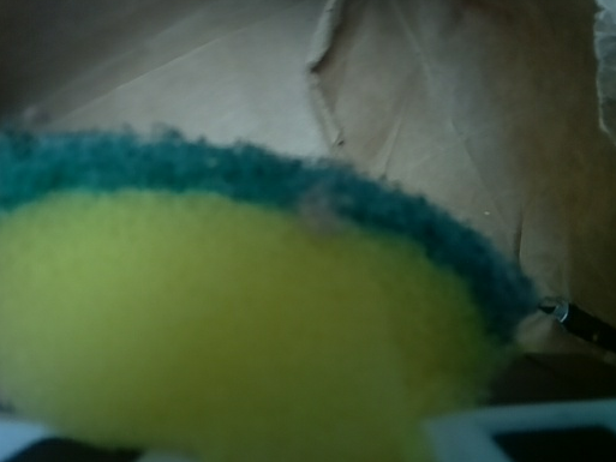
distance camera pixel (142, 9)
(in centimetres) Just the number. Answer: 14.3
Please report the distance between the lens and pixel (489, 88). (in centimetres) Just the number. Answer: 15.4
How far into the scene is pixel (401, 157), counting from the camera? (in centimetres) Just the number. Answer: 15.6
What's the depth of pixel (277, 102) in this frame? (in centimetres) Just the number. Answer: 15.2
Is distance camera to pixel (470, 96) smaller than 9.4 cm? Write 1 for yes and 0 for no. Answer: 0
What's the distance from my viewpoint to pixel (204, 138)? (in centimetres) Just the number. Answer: 14.9
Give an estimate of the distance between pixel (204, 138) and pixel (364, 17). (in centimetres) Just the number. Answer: 7.7
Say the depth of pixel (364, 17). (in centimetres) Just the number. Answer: 15.2
